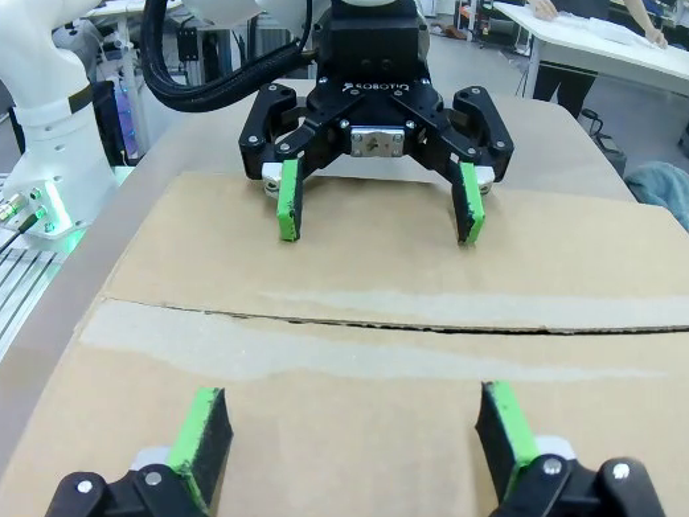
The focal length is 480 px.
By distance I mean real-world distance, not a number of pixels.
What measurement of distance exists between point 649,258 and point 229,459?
23.5 centimetres

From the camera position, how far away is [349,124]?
26.0cm

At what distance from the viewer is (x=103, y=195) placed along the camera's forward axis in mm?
614

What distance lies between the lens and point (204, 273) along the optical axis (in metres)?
0.216

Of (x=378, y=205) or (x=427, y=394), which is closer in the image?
(x=427, y=394)

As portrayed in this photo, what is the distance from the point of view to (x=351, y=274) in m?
0.222

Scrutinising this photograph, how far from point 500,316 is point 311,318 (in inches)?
3.29

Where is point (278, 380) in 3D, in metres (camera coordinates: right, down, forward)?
(-0.024, 0.045, 0.172)

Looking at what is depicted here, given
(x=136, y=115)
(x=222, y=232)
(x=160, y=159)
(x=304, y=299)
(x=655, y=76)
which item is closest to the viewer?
(x=304, y=299)

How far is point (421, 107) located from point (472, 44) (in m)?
4.186

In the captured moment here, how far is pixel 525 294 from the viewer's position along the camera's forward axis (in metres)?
0.216

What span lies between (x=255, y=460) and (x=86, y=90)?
0.578 metres

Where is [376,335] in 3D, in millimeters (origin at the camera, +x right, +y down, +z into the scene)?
(13, 31, 193)

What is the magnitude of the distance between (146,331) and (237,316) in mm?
40

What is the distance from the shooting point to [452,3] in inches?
158.68

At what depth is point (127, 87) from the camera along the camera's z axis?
1.799 meters

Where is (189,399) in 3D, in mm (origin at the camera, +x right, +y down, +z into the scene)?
(-55, 50, 158)

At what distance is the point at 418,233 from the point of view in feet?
0.816

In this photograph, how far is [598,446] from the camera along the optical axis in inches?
5.54

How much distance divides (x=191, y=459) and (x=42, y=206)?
61.1cm

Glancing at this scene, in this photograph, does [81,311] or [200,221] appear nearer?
[200,221]

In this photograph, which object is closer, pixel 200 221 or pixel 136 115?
pixel 200 221

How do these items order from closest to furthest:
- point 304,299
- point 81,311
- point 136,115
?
point 304,299 → point 81,311 → point 136,115
